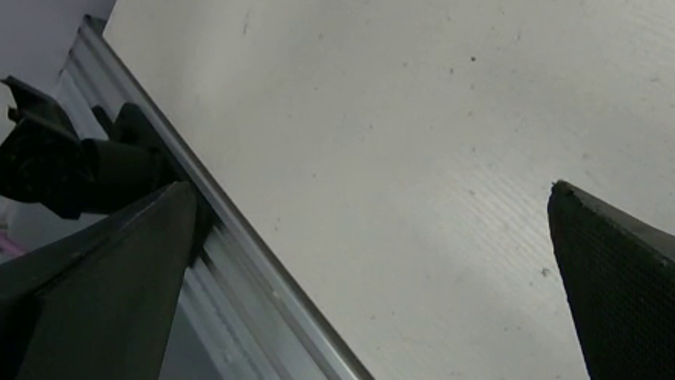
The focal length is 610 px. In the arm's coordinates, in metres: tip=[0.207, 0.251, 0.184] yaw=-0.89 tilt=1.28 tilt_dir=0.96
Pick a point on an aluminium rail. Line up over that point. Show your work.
Aluminium rail: pixel (269, 310)
Spot straight below the gripper: (627, 227)
Gap right in the picture ≈ -0.250 m
Gap up in the picture ≈ -0.040 m
Picture right, in the arm's axes = (cos(yaw), sin(yaw)) = (cos(-0.89), sin(-0.89)) = (0.629, -0.777)
Picture up, in the arm's axes = (-sin(yaw), cos(yaw)) = (0.777, 0.629)
Move = gap right × picture right + gap up × picture up = -0.250 × (0.629, -0.777) + (-0.040) × (0.777, 0.629) = (-0.188, 0.169) m
Goal = tip + move = (0.207, 0.251) + (-0.188, 0.169) = (0.019, 0.420) m
Length of the move = √((-0.188)² + 0.169²) = 0.253 m
Lined up before the move (within 0.02 m)? 0.253 ≥ 0.02, so no
